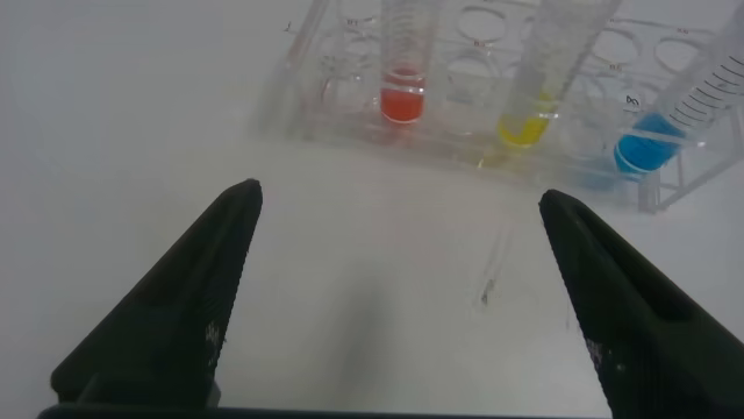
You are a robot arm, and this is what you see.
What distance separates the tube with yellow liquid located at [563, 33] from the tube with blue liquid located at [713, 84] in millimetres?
approx. 71 mm
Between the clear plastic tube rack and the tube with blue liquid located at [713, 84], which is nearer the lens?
the tube with blue liquid
